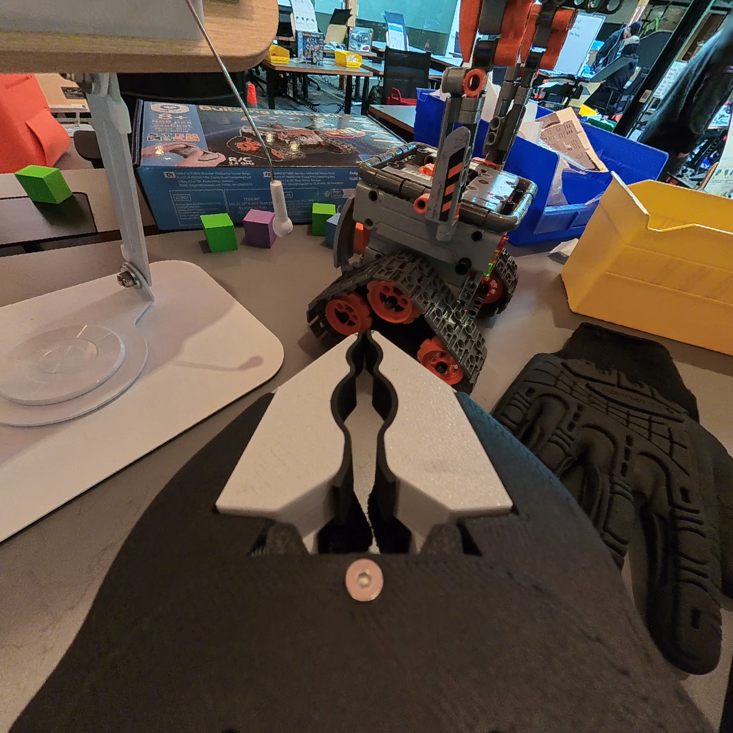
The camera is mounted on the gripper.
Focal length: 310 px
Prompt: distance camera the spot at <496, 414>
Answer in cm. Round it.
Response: 20 cm

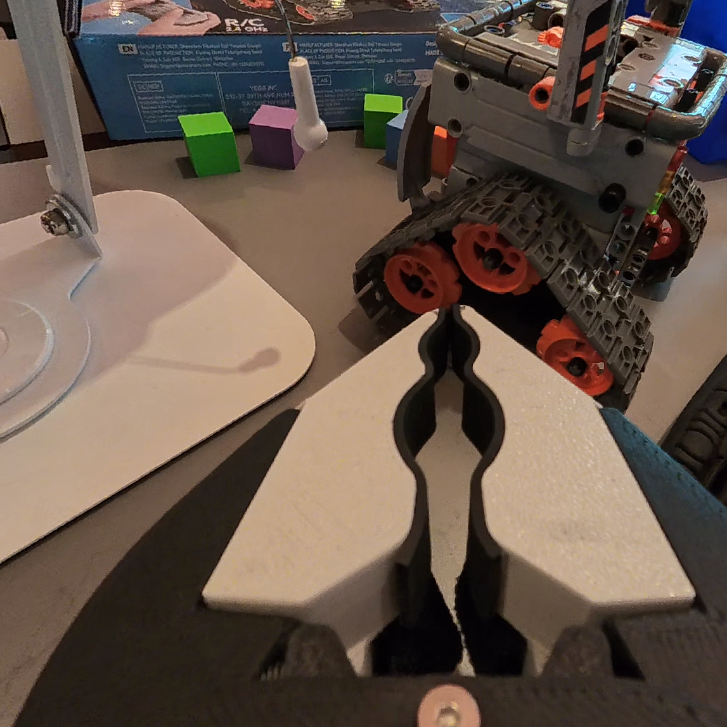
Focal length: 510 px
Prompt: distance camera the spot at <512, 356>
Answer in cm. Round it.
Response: 11 cm

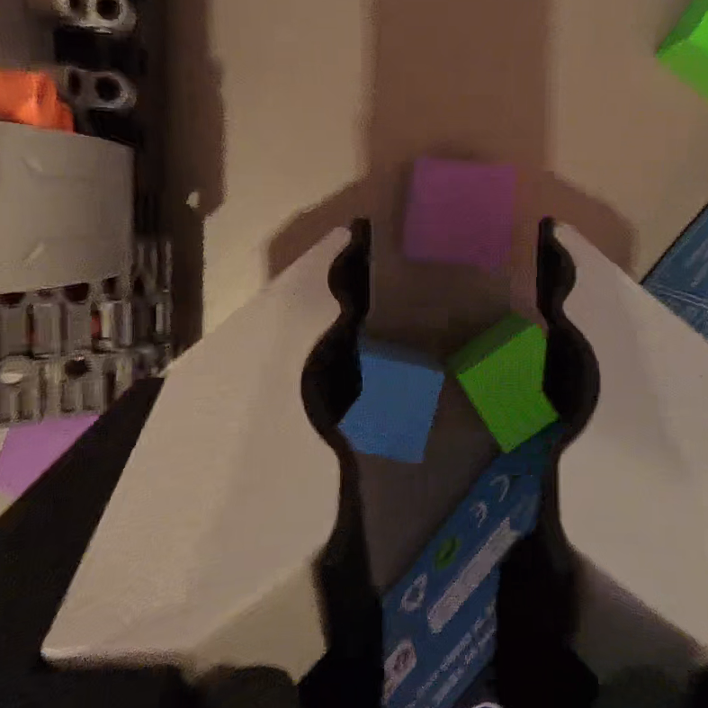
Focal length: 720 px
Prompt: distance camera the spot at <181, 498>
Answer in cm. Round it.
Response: 8 cm

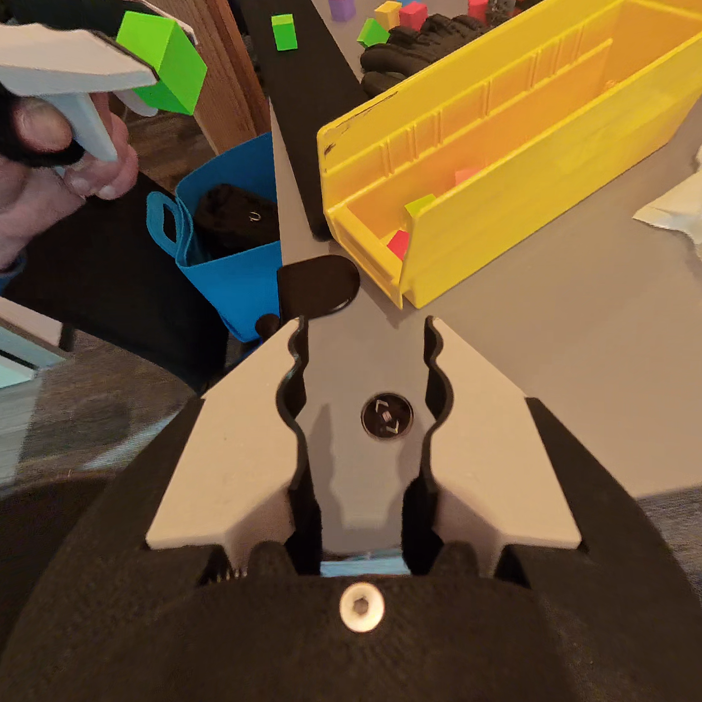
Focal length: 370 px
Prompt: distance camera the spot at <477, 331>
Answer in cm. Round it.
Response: 26 cm

